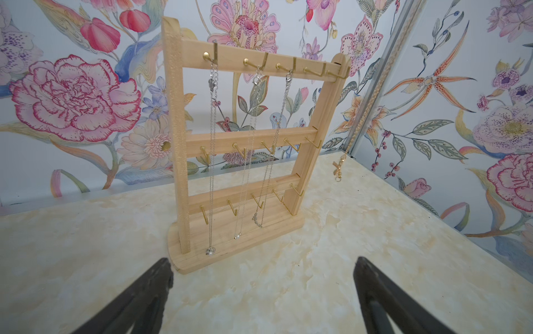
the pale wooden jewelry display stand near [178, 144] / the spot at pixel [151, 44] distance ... 21.7 cm
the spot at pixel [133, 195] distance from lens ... 35.8 cm
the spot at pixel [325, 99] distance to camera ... 28.1 cm
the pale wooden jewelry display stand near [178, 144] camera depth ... 19.2 cm
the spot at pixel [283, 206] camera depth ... 39.1 cm
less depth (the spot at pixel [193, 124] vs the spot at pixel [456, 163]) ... The spot at pixel [193, 124]
